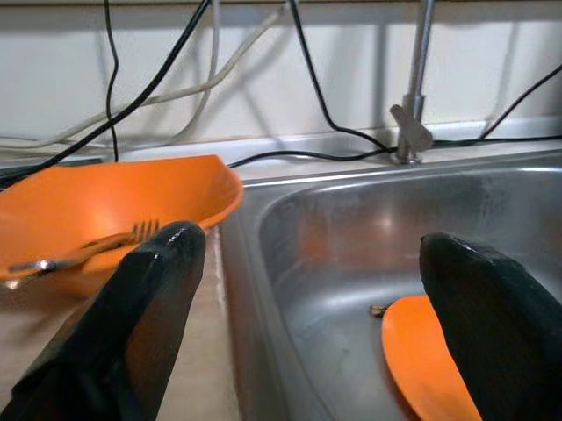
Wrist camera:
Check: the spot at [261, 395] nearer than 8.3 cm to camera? no
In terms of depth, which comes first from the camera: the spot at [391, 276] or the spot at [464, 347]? the spot at [464, 347]
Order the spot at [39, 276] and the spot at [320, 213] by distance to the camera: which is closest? the spot at [39, 276]
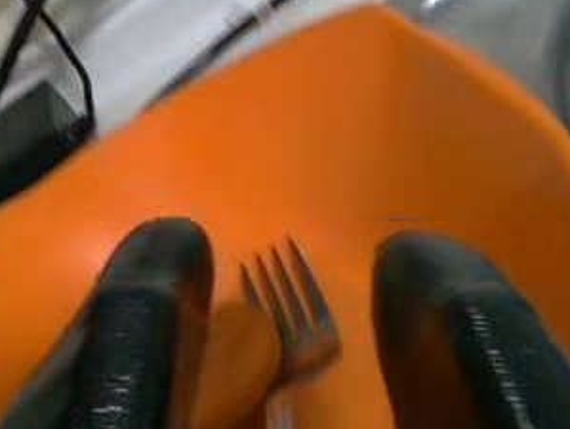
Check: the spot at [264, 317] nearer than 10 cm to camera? no
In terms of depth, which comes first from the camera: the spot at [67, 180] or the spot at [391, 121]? the spot at [391, 121]
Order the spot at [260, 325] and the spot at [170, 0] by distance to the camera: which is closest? the spot at [260, 325]
